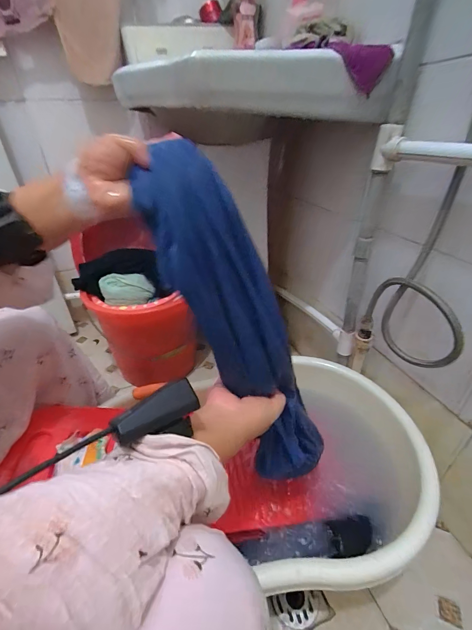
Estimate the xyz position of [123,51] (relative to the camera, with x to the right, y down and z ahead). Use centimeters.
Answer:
(-29.0, -68.2, 76.0)

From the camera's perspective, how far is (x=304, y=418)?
1.364 feet

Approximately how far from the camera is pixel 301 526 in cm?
47.3

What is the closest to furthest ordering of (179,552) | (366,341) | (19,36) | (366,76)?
(179,552), (366,76), (366,341), (19,36)

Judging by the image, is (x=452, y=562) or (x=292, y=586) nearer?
(x=292, y=586)

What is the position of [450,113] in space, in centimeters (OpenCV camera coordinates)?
(35.1, -32.9, 48.0)

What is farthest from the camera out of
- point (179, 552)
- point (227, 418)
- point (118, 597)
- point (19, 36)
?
point (19, 36)

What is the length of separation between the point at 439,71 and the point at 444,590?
83.9 centimetres

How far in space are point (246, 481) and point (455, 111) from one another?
701 millimetres

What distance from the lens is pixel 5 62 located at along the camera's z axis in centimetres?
72.8

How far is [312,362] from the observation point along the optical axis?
0.69 meters

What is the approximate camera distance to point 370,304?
2.017 feet

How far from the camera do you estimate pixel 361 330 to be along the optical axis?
636mm

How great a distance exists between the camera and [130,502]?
18.4 cm

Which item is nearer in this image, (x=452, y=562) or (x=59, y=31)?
(x=452, y=562)

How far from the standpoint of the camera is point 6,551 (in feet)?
0.47

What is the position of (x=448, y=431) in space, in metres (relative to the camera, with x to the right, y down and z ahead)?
(0.389, 0.212, 0.536)

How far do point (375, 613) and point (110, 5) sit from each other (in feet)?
4.48

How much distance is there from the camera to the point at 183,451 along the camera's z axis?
0.22 meters

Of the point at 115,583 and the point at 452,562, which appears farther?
the point at 452,562

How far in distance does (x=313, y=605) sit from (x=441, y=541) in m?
0.28

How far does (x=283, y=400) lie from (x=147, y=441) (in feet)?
0.64

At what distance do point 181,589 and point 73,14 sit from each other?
1.10m
